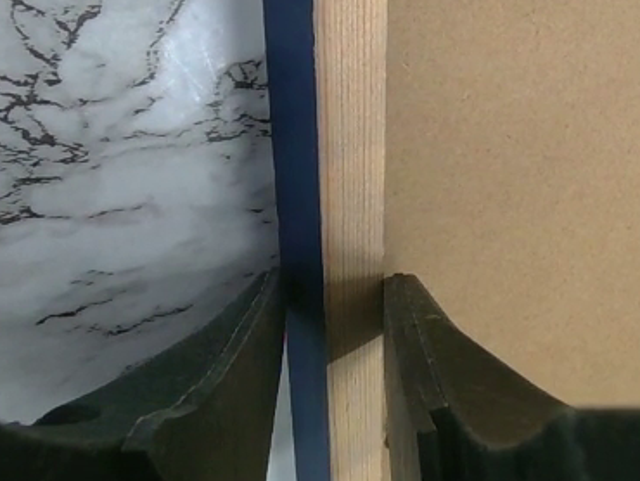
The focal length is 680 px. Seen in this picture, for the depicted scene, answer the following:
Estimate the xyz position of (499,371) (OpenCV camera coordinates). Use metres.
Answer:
(0.024, 0.017, 0.090)

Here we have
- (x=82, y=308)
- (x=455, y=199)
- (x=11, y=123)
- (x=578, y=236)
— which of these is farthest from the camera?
(x=578, y=236)

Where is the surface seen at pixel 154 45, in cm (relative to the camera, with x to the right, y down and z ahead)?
(-2.8, -3.4, 11.7)

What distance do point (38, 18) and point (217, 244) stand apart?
55 mm

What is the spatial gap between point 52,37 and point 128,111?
18 mm

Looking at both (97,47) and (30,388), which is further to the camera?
(30,388)

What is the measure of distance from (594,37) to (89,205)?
0.372 feet

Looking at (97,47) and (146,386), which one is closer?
(146,386)

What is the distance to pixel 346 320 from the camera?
146 mm

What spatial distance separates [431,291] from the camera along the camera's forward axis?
16.7 centimetres

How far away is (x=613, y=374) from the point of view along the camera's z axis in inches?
8.56

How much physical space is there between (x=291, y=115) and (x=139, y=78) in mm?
28

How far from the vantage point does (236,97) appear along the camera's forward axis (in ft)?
0.424

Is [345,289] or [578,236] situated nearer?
[345,289]

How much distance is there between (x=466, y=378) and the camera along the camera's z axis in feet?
0.288

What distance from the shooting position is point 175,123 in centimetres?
12.5

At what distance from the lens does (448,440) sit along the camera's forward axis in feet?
0.205

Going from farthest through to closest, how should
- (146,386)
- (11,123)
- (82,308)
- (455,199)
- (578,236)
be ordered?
(578,236) → (455,199) → (82,308) → (11,123) → (146,386)

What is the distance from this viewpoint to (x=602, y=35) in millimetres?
148

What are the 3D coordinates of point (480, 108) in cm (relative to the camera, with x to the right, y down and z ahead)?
(3.5, -2.9, 14.5)

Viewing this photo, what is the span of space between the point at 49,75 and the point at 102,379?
0.207 ft

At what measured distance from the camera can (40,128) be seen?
0.114 meters
